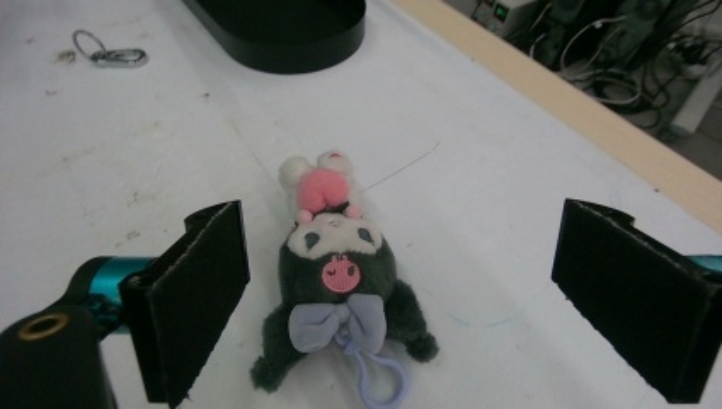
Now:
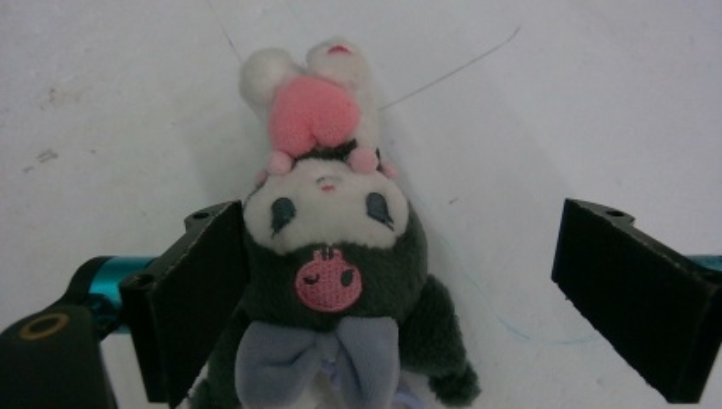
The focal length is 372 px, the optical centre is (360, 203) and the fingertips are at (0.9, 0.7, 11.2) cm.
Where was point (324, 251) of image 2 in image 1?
[337, 256]
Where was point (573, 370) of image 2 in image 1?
[500, 342]
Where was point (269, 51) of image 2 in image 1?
[296, 158]
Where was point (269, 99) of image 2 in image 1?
[298, 182]
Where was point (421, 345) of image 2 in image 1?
[397, 315]
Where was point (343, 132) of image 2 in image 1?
[341, 196]
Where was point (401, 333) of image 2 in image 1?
[385, 306]
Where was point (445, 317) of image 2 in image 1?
[411, 299]
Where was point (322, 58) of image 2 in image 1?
[326, 160]
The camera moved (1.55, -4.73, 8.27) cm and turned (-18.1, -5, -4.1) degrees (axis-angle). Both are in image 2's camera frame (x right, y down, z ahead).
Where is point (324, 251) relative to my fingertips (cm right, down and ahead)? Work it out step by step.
In image 1: (337, 256)
Lens distortion: small
Without the rotation = (337, 256) rotated by (18.1, 5, 4.1) degrees = (370, 137)
Disparity in y = 137 - 251 = -114 px
Pixels from centre = 137 - 203 = -66 px
Depth = (focal length * move down - pixels from centre * move ahead) / disparity = (372 * (-4.73) - (-66) * 8.27) / (-114) = (-1759.56 - (-545.82)) / (-114) = -1213.74 / (-114) = 10.6 cm
Right of the camera = (x - centre x) * depth / focal length = (324 - 360) * 10.6 / 372 = -1.0 cm
Down from the camera = (y - centre y) * depth / focal length = (251 - 203) * 10.6 / 372 = 1.4 cm
From the fingertips = (right, down, depth) - fingertips = (-1.0, 1.4, 10.6) - (0.9, 0.7, 11.2) = (-1.9, 0.7, -0.6) cm
Is that point where the fingertips would close? yes
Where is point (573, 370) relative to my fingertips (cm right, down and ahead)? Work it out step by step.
In image 1: (500, 342)
Lens distortion: small
Without the rotation = (500, 342) rotated by (18.1, 5, 4.1) degrees = (521, 231)
Disparity in y = 231 - 370 = -139 px
Pixels from centre = 231 - 203 = 28 px
Depth = (focal length * move down - pixels from centre * move ahead) / disparity = (372 * (-4.73) - 28 * 8.27) / (-139) = (-1759.56 - 231.56) / (-139) = -1991.12 / (-139) = 14.3 cm
Right of the camera = (x - centre x) * depth / focal length = (573 - 360) * 14.3 / 372 = 8.2 cm
Down from the camera = (y - centre y) * depth / focal length = (370 - 203) * 14.3 / 372 = 6.4 cm
From the fingertips = (right, down, depth) - fingertips = (8.2, 6.4, 14.3) - (0.9, 0.7, 11.2) = (7.3, 5.7, 3.1) cm
Is that point where the fingertips would close? no
